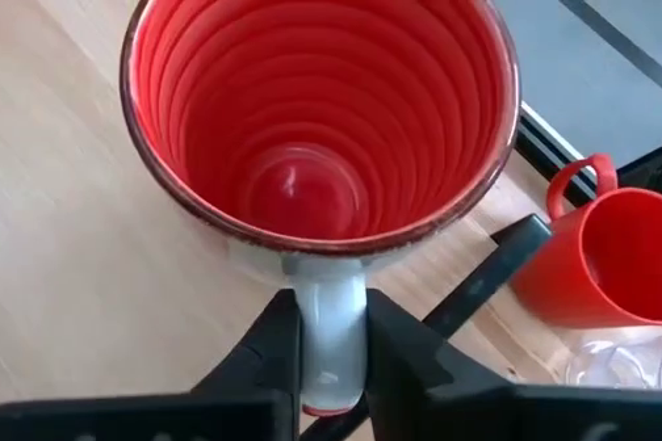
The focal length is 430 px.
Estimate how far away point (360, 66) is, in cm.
12.4
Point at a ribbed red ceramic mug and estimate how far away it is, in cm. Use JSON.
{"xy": [321, 112], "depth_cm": 13.8}
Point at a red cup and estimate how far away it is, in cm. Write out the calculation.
Location: (614, 274)
Endpoints: (596, 327), (648, 192)
Apparent size = sqrt((648 - 596)^2 + (327 - 192)^2) = 145 px
Actual size: about 9.4 cm
Depth = focal length * actual size / apparent size = 430 * 9.4 / 145 = 27.9 cm
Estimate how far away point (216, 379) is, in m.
0.063
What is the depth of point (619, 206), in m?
0.285
